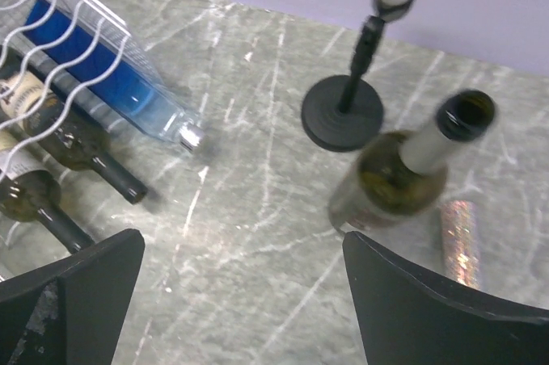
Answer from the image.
If the camera image were accidentally flipped horizontally once, which side of the gripper would the wine bottle at (391,186) be on, right or left?
Left
To avoid crossing, the arm entering from the image's right edge should take which object, the wine bottle at (391,186) or the labelled bottle at (77,144)?
The wine bottle
Would panning the wrist camera slightly left bring the labelled bottle at (77,144) nearer the image centre?
Yes
